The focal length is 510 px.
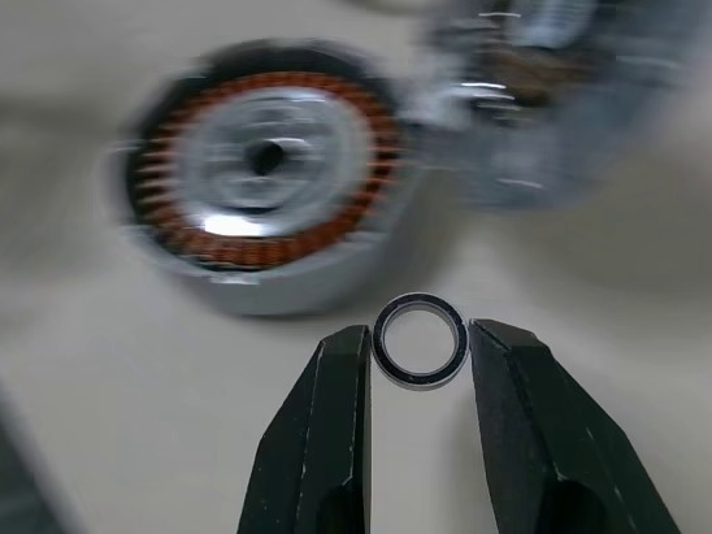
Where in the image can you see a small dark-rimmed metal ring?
(420, 341)

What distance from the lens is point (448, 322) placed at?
12.1cm

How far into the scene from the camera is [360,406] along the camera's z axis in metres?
0.071

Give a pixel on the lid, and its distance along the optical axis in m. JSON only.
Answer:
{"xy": [542, 64], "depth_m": 0.110}

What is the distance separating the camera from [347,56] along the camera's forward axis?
0.172m

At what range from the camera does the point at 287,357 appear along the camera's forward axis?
0.148 m

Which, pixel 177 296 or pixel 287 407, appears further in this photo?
pixel 177 296

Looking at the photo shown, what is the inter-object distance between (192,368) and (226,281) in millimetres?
30

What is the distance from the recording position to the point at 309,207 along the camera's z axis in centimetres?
14.7

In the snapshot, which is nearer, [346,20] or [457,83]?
[457,83]

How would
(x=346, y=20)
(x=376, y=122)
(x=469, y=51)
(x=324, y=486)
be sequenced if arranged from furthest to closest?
1. (x=346, y=20)
2. (x=376, y=122)
3. (x=469, y=51)
4. (x=324, y=486)

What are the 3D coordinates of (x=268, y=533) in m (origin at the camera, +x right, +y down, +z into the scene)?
(-0.010, 0.029, 0.055)

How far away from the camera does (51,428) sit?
0.145 meters

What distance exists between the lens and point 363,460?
63 mm

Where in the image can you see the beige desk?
[678,351]

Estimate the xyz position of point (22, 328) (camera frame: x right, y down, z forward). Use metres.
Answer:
(-0.106, 0.020, 0.161)

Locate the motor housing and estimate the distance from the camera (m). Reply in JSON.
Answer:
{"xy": [261, 170], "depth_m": 0.155}

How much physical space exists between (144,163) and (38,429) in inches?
3.33

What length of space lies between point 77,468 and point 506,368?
125mm

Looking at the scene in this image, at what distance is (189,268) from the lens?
142 millimetres

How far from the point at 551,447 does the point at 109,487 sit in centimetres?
12.3
